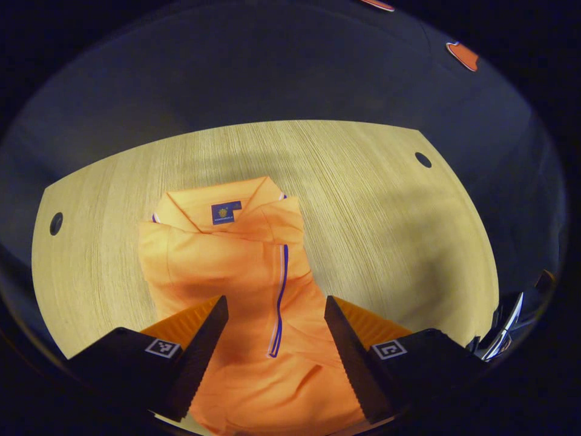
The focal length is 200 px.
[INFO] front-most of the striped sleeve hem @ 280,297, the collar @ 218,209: striped sleeve hem
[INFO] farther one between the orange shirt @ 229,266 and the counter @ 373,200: counter
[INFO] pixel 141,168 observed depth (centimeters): 27.2
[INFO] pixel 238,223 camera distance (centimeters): 23.1
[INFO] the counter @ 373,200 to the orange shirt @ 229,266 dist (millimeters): 246
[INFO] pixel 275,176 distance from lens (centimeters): 29.1
